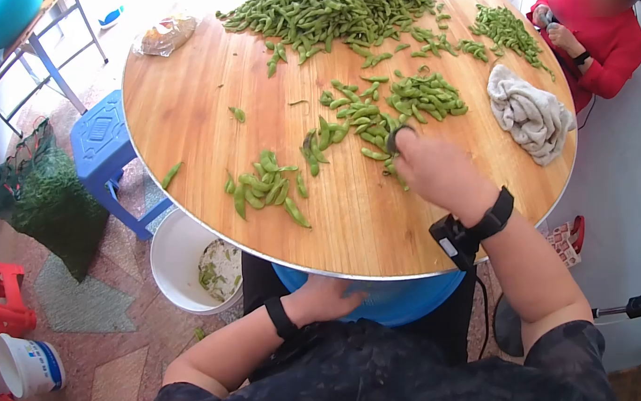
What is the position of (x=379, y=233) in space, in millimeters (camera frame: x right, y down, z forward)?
(78, 45, 381)

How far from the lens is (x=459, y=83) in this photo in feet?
1.59

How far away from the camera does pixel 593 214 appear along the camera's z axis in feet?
2.95

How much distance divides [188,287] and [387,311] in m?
0.75

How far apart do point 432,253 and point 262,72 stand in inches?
15.96

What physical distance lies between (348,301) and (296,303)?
0.255ft

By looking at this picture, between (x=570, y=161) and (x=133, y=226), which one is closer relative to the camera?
(x=570, y=161)

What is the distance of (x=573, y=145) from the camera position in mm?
454

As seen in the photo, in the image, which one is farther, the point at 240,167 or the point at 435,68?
the point at 435,68

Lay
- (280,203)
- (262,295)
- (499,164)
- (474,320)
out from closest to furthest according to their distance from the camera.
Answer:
(280,203), (499,164), (262,295), (474,320)

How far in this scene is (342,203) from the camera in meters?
0.39

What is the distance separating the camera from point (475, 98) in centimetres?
47.5

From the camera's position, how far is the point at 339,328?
1.332 feet

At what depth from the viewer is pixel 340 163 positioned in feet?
1.35

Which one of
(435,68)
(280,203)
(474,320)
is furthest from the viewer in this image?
(474,320)

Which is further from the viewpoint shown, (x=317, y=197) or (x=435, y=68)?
(x=435, y=68)

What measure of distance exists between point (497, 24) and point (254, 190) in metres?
0.73

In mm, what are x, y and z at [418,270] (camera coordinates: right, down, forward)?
(130, 97, 366)

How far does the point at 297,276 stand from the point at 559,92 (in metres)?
0.76

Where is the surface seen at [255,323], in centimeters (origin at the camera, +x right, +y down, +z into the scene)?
(-8.9, 16.3, 35.1)

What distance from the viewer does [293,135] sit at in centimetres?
42.3

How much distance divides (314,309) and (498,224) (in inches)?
10.04

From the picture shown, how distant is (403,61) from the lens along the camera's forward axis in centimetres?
48.9
